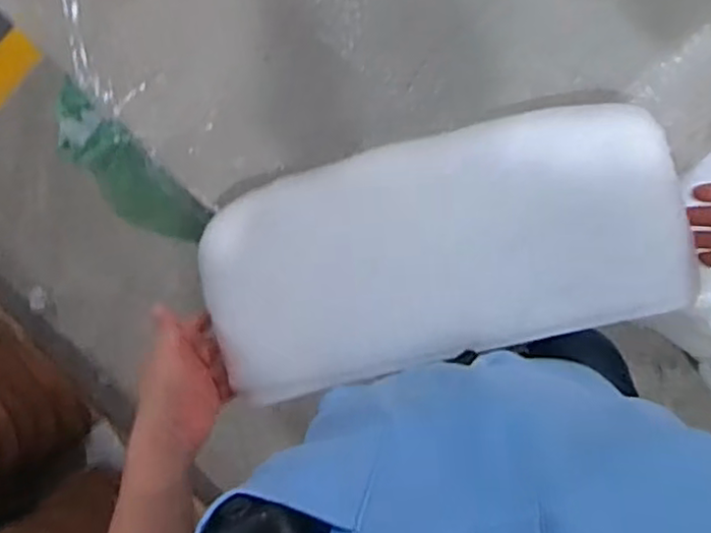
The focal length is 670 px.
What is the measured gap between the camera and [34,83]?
5.126ft

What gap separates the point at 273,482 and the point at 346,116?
19.32 inches

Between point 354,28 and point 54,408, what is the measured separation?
3.341ft

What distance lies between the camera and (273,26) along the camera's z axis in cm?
73.8

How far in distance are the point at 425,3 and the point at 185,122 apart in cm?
28.9

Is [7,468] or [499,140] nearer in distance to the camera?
[499,140]

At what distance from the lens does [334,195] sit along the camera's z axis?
0.66 m

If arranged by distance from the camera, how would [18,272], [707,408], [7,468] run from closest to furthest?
1. [7,468]
2. [707,408]
3. [18,272]

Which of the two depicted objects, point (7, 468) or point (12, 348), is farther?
point (12, 348)

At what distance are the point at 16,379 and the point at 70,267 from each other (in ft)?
1.06

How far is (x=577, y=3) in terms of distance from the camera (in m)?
0.71

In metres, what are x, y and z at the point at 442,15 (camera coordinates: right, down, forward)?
(0.093, -0.267, 0.721)

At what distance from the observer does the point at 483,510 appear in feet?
0.96

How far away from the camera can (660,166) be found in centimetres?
63.4

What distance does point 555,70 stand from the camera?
71.3cm

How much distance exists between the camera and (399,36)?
2.384ft

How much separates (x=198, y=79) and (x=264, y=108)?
8.1cm

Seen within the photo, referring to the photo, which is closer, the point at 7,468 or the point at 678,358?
the point at 7,468

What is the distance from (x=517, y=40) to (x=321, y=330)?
370mm

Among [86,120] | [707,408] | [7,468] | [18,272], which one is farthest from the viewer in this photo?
[18,272]

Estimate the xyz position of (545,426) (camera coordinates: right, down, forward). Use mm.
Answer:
(100, 84, 357)

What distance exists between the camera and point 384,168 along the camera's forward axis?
67.3 centimetres

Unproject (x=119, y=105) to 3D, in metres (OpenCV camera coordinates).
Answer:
(-0.263, -0.179, 0.742)
